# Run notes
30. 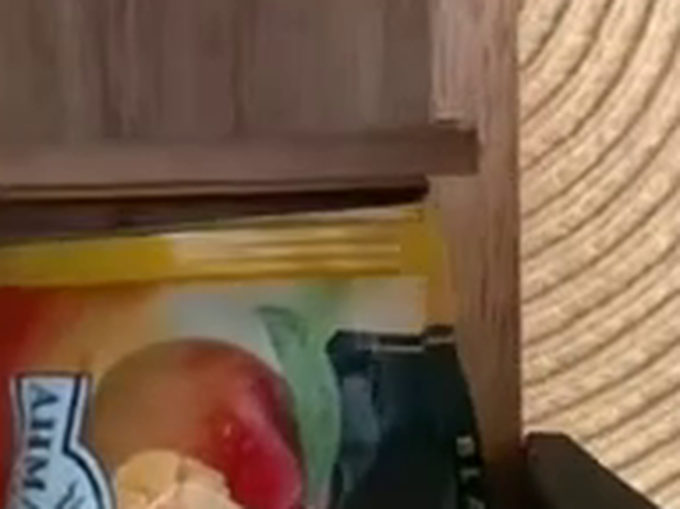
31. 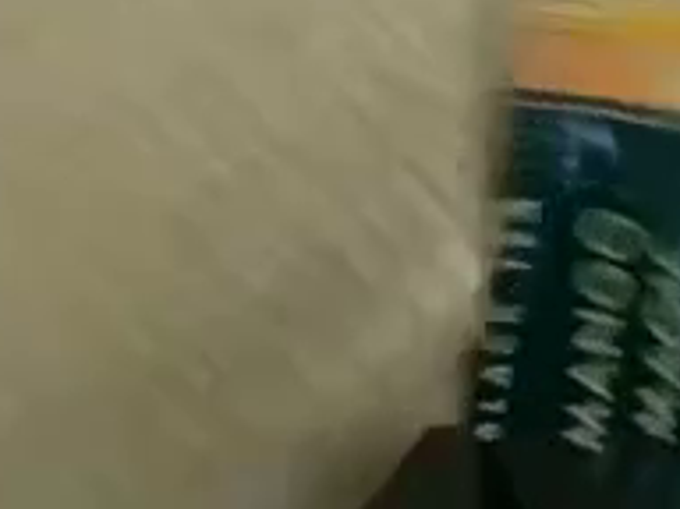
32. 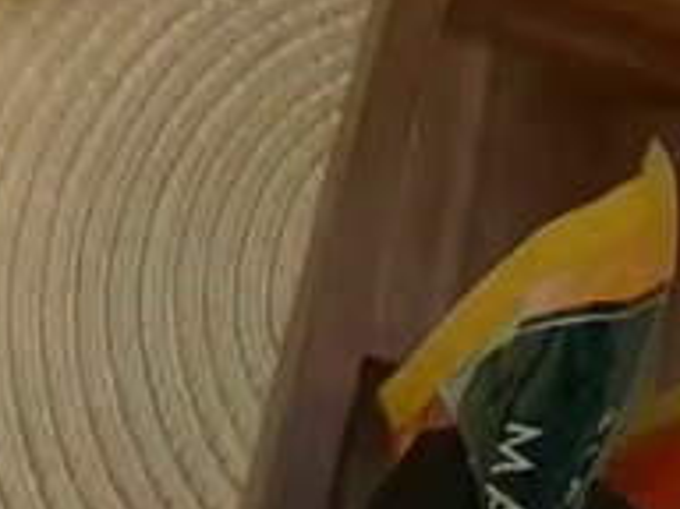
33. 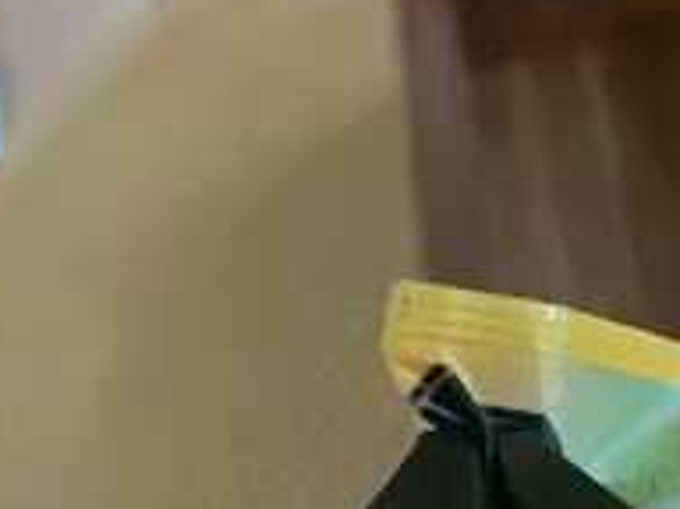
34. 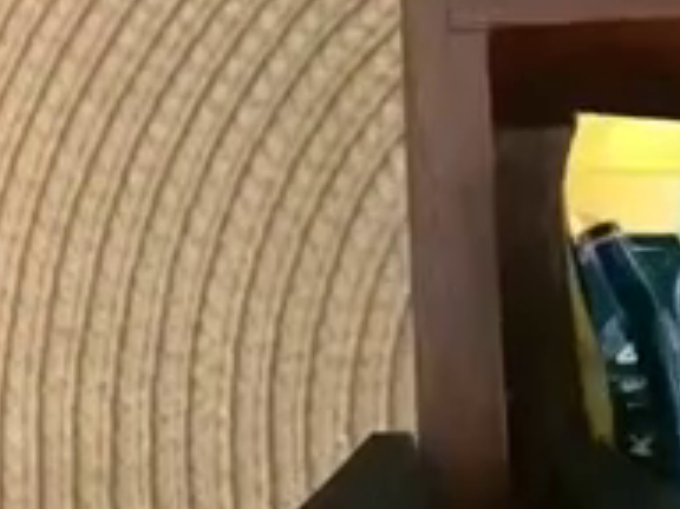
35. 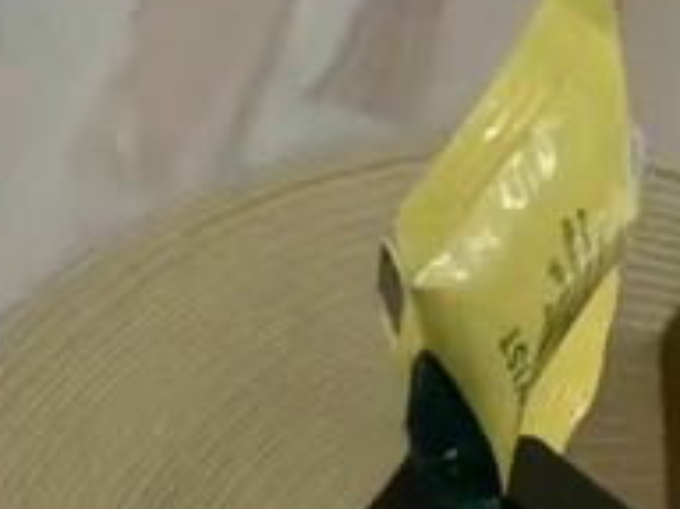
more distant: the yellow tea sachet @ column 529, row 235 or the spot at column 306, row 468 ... the spot at column 306, row 468
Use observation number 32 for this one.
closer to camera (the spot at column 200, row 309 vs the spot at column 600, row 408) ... the spot at column 600, row 408
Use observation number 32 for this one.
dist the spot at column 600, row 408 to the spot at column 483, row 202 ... 12.5 centimetres
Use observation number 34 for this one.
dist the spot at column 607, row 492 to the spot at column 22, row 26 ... 11.4 centimetres
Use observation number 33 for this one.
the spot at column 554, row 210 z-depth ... 19.2 centimetres
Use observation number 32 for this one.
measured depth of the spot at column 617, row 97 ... 21.9 centimetres
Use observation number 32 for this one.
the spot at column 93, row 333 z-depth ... 19.6 centimetres
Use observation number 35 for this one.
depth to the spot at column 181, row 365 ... 26.8 centimetres
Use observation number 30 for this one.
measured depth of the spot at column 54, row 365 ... 12.8 centimetres
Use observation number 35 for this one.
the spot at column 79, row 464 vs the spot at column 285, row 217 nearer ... the spot at column 79, row 464
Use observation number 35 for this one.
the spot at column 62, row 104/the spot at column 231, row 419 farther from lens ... the spot at column 62, row 104
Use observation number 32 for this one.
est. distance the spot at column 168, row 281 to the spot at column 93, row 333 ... 1.6 centimetres
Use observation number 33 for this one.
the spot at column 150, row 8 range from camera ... 26.8 centimetres
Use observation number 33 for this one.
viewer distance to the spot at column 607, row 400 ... 11.5 centimetres
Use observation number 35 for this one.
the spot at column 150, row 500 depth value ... 24.7 centimetres
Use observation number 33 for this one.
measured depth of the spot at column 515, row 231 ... 19.2 centimetres
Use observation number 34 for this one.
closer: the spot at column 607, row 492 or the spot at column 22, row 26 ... the spot at column 607, row 492
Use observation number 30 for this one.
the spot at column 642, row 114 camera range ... 16.3 centimetres
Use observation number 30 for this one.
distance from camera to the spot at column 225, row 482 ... 11.9 centimetres
